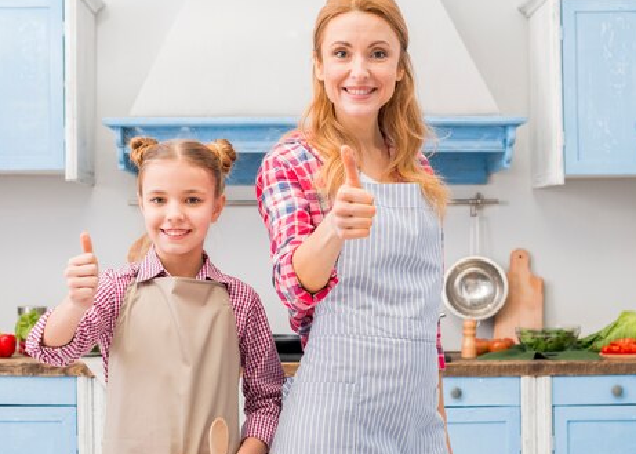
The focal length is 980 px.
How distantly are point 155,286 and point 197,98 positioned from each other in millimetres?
2076

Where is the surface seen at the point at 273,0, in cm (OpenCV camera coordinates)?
(-16, -83, 361)

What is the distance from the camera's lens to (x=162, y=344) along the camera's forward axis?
1.44 meters

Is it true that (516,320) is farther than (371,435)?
Yes

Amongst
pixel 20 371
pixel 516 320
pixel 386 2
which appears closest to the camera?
pixel 386 2

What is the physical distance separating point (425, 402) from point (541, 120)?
244 centimetres

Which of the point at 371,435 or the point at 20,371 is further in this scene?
the point at 20,371

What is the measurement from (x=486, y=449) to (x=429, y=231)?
187 cm

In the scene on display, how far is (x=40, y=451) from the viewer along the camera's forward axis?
10.6ft

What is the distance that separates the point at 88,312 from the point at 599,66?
2643 millimetres

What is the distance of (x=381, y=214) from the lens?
152 cm

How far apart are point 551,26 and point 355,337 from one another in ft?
8.13

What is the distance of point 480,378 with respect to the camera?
326 centimetres

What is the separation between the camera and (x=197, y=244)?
1500 millimetres

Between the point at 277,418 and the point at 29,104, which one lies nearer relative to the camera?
the point at 277,418

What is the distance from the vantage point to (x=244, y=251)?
3861 mm

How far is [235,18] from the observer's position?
357 cm

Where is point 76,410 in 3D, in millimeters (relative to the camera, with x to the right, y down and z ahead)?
(-804, 611, 3222)

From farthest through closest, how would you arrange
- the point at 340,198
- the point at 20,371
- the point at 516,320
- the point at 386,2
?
1. the point at 516,320
2. the point at 20,371
3. the point at 386,2
4. the point at 340,198

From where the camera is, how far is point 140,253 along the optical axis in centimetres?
368

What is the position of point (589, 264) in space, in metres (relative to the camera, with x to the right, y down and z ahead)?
(1.09, 0.15, 3.95)

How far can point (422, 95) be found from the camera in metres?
3.53

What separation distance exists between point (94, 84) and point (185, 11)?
1.68 ft
